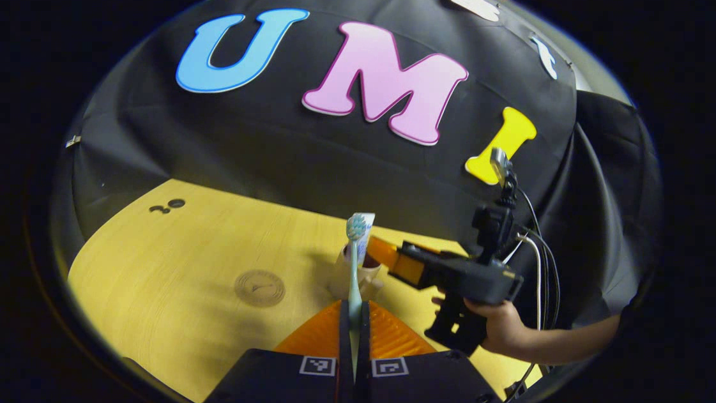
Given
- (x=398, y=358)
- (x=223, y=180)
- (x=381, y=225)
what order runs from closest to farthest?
(x=398, y=358) < (x=223, y=180) < (x=381, y=225)

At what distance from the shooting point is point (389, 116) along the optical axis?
0.451 meters

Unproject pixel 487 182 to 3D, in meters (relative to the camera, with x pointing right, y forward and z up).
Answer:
(0.436, 0.591, 0.079)

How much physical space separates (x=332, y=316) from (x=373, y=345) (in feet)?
0.131

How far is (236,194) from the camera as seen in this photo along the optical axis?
53.7 centimetres

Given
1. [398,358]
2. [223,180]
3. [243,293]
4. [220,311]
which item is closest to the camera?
[398,358]

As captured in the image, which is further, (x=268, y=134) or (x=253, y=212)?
(x=253, y=212)

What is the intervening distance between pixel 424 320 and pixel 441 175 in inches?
17.28

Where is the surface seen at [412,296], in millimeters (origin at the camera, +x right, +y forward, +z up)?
(117, 384, -228)

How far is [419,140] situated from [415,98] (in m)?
0.129

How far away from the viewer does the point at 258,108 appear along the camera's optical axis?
15.54 inches

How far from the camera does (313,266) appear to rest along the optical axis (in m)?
0.395

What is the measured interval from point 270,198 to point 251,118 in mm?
264

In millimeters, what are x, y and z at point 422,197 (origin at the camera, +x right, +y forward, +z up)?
(195, 598, 17)

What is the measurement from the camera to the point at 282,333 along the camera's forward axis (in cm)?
22.6

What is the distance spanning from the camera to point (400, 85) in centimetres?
40.6

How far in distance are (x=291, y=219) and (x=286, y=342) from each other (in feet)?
1.631

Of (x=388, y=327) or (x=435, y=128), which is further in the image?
(x=435, y=128)

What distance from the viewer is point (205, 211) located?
16.82 inches

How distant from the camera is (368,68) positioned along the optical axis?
0.375 metres

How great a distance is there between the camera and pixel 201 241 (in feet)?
1.100

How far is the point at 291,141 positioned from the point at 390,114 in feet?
0.816
